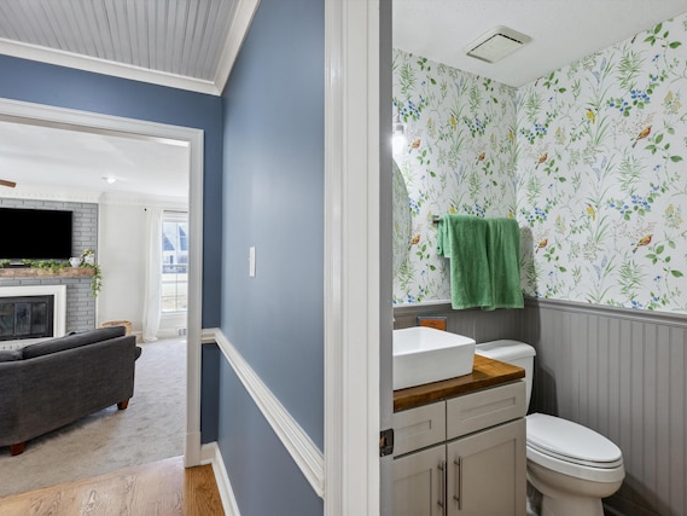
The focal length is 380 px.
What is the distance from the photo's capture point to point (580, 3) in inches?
64.3

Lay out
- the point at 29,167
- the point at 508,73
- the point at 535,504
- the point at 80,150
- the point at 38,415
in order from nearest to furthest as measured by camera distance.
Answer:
the point at 535,504 < the point at 508,73 < the point at 38,415 < the point at 80,150 < the point at 29,167

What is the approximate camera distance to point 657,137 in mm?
1770

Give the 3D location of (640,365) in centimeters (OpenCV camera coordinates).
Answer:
(145, 53, 181)

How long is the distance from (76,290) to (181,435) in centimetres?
429

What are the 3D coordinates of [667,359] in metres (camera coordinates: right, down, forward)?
(1.50, 0.47, 1.71)

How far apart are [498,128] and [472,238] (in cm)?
77

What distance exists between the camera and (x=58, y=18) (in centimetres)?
168

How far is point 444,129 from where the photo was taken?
2.13m

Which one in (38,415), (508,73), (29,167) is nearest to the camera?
(508,73)

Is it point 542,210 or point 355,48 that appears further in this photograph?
point 542,210

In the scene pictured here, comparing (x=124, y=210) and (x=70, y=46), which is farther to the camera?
(x=124, y=210)

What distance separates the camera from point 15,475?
2.31 m

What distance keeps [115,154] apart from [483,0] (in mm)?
3599

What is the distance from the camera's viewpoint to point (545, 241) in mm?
2271

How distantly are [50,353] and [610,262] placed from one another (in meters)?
3.64

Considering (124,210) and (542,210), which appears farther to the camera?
(124,210)

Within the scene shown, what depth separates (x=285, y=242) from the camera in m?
1.11

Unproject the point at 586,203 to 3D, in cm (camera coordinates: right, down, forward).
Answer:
(135, -30, 206)

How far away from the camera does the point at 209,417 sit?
7.81 ft

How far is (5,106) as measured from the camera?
74.1 inches

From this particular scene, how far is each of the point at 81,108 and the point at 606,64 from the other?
281 cm

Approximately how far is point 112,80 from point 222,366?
1731 millimetres
